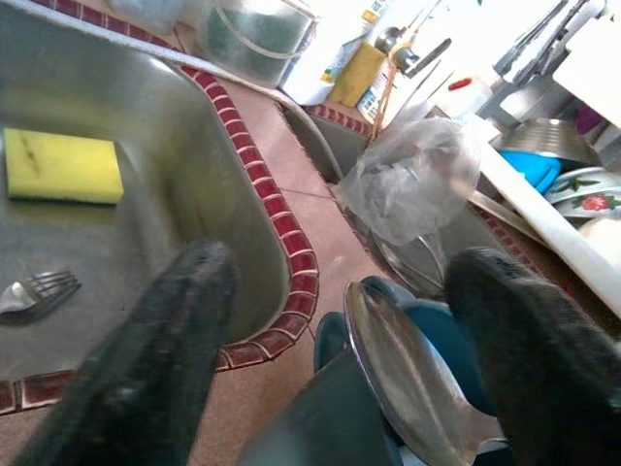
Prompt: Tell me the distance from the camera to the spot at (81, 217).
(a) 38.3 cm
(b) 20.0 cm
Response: (a) 38.3 cm

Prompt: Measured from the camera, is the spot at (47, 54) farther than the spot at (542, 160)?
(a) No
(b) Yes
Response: (a) No

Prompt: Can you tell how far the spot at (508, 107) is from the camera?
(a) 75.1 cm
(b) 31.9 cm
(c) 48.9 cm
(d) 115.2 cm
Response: (a) 75.1 cm

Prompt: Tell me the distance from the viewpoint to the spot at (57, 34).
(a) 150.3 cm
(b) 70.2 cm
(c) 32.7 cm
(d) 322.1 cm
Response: (c) 32.7 cm

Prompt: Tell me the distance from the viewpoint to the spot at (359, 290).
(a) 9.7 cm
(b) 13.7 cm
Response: (a) 9.7 cm

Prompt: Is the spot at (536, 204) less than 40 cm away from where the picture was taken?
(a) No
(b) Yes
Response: (a) No

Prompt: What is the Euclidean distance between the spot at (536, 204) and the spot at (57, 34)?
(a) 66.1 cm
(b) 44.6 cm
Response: (a) 66.1 cm

